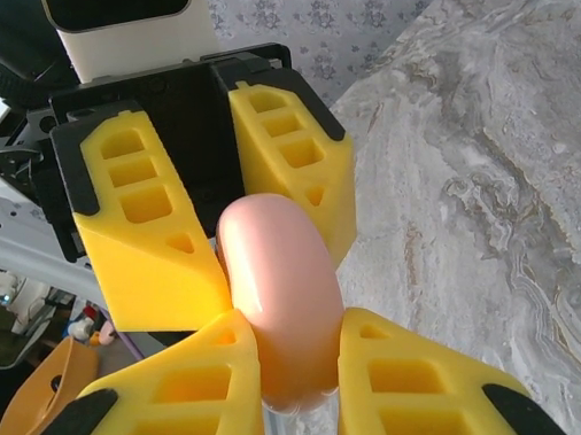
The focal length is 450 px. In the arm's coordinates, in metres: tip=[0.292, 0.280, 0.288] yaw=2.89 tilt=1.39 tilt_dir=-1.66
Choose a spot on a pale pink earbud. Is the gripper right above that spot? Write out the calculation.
Pale pink earbud: pixel (280, 269)
Spot straight below the gripper: (298, 336)
Offset right in the image: about 0.009 m (as if seen from straight overhead; perspective puts the point's pixel left of the landing spot)
Offset up in the image: about 0.003 m
Image right, in the arm's axes = (cos(yaw), sin(yaw)) = (cos(2.89), sin(2.89)) = (-0.969, 0.249)
Image up, in the arm's axes = (-sin(yaw), cos(yaw)) = (-0.249, -0.969)
Move = offset right * image right + offset up * image up = 0.009 * (-0.969, 0.249) + 0.003 * (-0.249, -0.969) = (-0.009, -0.001) m
Goal = tip + move = (0.292, 0.280) + (-0.009, -0.001) = (0.283, 0.279) m
Length of the move = sqrt((-0.009)^2 + (-0.001)^2) = 0.009 m
Lined up (within 0.02 m)? 0.009 < 0.02, so yes
